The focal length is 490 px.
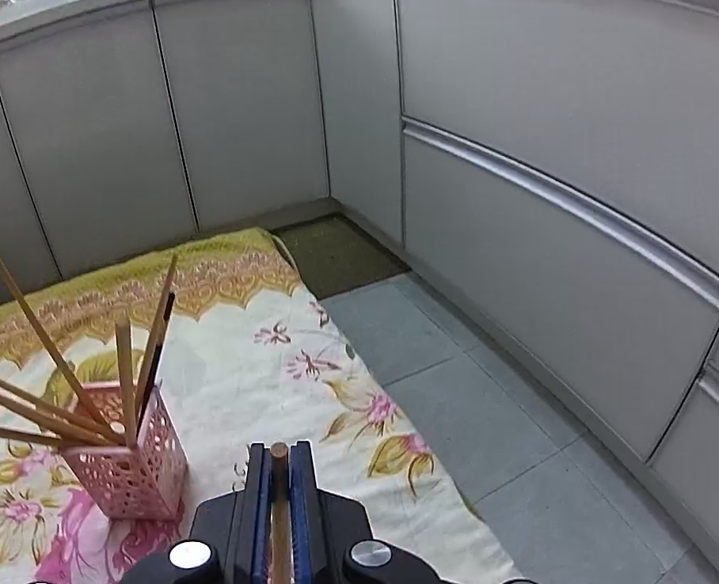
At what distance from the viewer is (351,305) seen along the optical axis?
44.21 inches

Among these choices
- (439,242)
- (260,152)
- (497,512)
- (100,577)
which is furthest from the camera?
(260,152)

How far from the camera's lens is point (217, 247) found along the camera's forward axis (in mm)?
715

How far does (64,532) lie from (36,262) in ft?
3.21

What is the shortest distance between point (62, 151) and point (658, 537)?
1.45m

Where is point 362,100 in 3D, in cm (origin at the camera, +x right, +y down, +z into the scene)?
(1.8, -45.2, 109.1)

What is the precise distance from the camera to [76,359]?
514 millimetres

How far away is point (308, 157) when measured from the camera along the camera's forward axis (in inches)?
52.83

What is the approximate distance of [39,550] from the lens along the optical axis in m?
0.31

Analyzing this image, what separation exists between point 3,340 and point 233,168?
830mm

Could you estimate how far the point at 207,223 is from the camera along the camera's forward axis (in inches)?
50.50

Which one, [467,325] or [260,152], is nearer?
[467,325]

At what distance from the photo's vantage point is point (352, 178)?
1.28 m

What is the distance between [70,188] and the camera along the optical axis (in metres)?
1.03

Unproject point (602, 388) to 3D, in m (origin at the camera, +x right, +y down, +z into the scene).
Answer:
(0.393, 0.140, 0.699)

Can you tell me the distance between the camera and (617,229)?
602 millimetres

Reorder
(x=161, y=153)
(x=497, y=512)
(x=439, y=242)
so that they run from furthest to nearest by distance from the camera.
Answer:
1. (x=161, y=153)
2. (x=439, y=242)
3. (x=497, y=512)

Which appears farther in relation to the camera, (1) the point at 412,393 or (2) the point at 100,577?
(1) the point at 412,393

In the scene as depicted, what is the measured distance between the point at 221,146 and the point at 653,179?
101.2 centimetres

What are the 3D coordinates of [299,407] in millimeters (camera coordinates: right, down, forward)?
(-57, 111, 459)

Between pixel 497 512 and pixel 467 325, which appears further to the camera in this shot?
pixel 467 325

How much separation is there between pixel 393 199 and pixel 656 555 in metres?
0.91

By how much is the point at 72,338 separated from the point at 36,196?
67.7cm
